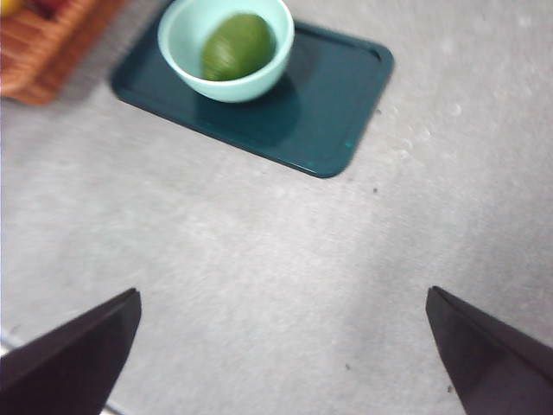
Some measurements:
[request] Moving forward 510 mm along where it's aimed, does the hand stay short of the avocado?
A) Yes B) No
[reply] B
[request] How far apart are the jaw tips and the bowl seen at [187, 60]?
A) 311 mm B) 608 mm
[reply] A
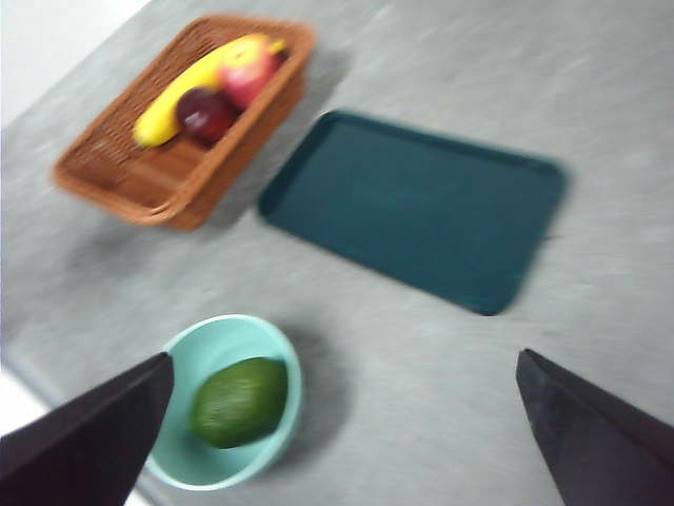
[request] Moving forward 100 mm along where it's aimed, does the hand stay short of the bowl seen at [200, 348]?
A) No B) Yes
[reply] B
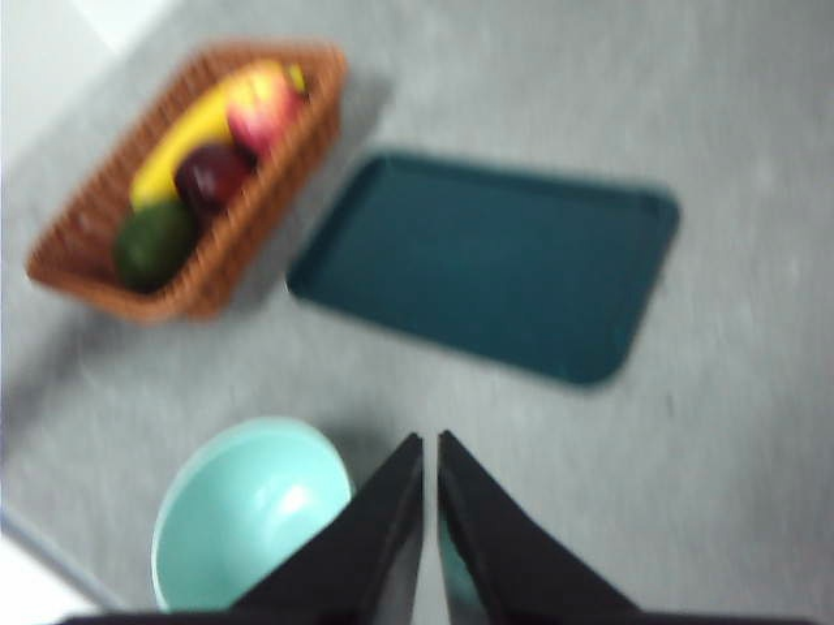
[request] Moving forward 80 mm along where it's aimed, does the hand stay short of the teal bowl seen at [250, 512]?
A) No B) Yes
[reply] B
